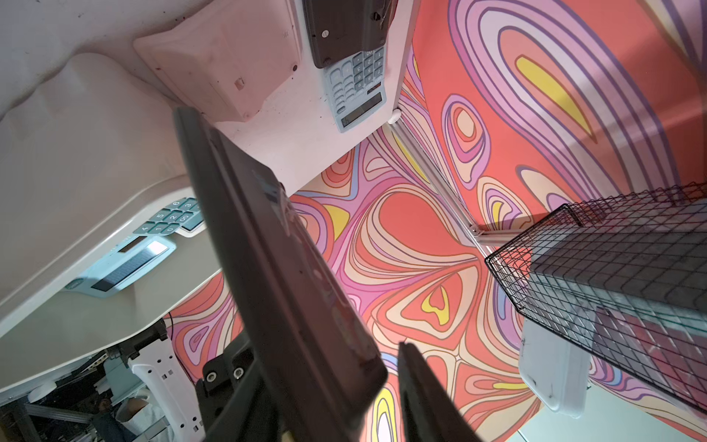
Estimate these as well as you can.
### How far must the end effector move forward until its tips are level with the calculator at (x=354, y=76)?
approx. 0.408 meters

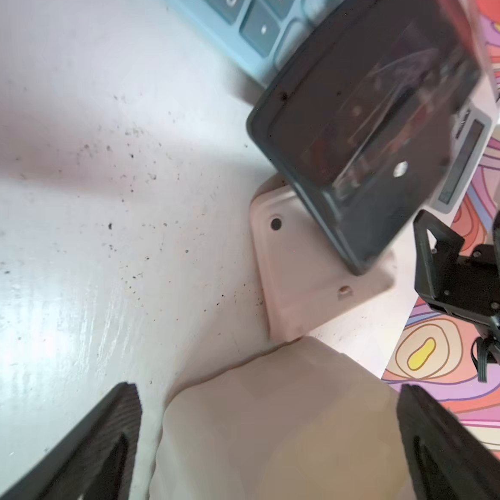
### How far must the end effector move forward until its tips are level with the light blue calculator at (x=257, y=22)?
approx. 0.092 meters

